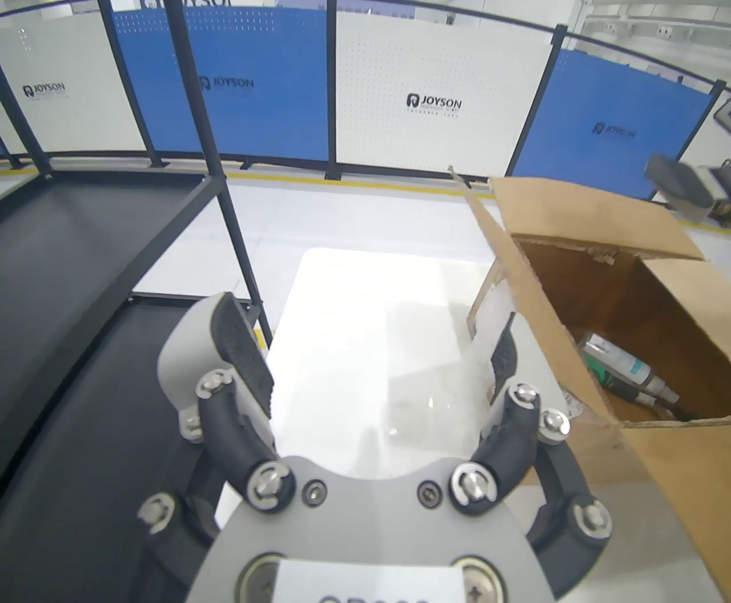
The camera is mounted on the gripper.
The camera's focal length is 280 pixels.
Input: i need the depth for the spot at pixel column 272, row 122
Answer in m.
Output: 2.058 metres, roughly.
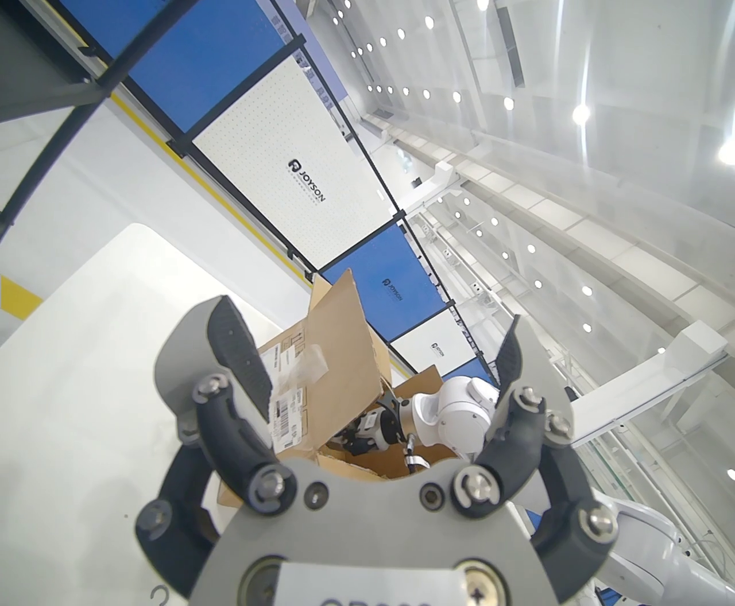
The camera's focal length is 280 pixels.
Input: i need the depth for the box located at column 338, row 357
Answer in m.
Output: 0.352 metres, roughly.
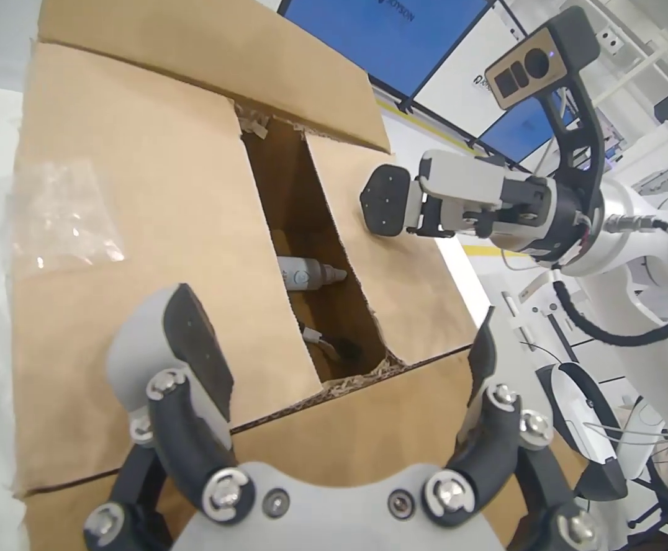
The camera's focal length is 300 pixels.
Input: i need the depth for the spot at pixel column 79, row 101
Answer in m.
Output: 0.154 metres, roughly.
